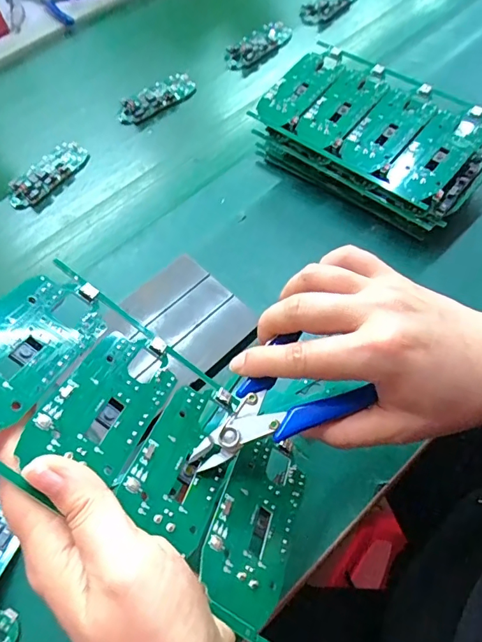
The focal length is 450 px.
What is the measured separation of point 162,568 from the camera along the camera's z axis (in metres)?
0.162

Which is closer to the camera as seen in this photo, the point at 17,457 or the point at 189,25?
the point at 17,457

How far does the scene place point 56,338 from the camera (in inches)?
8.69

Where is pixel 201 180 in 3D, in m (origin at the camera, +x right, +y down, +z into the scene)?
(-0.040, -0.142, 0.452)

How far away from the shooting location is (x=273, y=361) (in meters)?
0.228

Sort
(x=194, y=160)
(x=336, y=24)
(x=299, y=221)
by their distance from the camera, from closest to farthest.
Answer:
(x=299, y=221), (x=194, y=160), (x=336, y=24)

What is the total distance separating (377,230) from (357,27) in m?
0.326

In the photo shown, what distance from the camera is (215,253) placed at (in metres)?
0.398

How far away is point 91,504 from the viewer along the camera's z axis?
17.0 cm

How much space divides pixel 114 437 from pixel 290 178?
31.8 centimetres

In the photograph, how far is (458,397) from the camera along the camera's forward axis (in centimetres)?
20.7

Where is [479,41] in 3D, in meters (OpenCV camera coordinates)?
(0.286, -0.336, 0.539)

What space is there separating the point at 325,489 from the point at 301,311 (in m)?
0.142

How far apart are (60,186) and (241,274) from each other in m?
0.233

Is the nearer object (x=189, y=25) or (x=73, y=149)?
(x=73, y=149)

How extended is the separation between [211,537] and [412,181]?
1.000ft

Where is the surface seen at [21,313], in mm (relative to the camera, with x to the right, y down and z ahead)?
(-106, -4, 218)

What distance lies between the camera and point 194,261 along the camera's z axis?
0.389 meters

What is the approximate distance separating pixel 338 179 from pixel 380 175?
1.50 inches

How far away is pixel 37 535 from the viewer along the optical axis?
17.3cm

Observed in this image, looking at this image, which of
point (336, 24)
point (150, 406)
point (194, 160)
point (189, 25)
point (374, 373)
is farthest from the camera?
point (189, 25)

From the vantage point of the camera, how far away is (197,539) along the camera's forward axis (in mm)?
205

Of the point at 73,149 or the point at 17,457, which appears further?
the point at 73,149
